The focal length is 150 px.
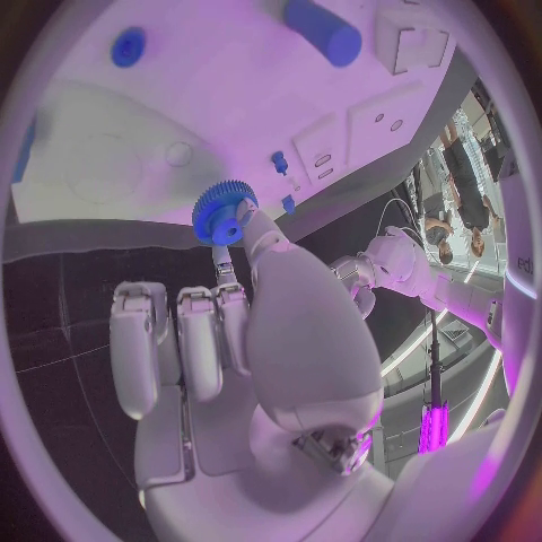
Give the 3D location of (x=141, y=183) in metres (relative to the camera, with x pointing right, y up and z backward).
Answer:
(-0.109, 0.061, -0.098)

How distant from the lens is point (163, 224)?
0.548 feet

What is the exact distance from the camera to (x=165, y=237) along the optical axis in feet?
0.64

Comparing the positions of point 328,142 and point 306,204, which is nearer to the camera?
point 328,142

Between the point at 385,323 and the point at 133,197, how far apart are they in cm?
138.9

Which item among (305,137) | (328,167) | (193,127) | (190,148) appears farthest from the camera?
(328,167)

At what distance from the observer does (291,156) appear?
16.1 cm

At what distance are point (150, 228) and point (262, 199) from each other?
16.6cm

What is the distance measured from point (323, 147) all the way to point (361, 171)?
171 mm

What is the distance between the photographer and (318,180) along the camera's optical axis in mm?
224

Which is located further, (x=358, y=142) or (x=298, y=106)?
(x=358, y=142)

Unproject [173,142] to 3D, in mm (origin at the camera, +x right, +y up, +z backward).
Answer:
(-69, 77, -86)

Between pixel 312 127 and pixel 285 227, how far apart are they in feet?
0.99

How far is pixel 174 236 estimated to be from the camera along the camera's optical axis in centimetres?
20.7

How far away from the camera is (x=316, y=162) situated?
0.571 ft

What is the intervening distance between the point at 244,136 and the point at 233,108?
0.03 meters

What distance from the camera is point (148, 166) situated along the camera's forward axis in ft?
0.29

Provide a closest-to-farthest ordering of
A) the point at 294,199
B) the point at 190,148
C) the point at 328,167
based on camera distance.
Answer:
the point at 190,148 → the point at 328,167 → the point at 294,199

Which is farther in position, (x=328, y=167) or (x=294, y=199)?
(x=294, y=199)

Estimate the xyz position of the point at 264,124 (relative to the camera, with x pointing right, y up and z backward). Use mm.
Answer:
(-1, 100, -107)

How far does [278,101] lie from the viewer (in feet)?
0.29

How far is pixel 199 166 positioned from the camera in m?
0.12

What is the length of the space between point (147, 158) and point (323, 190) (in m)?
0.30
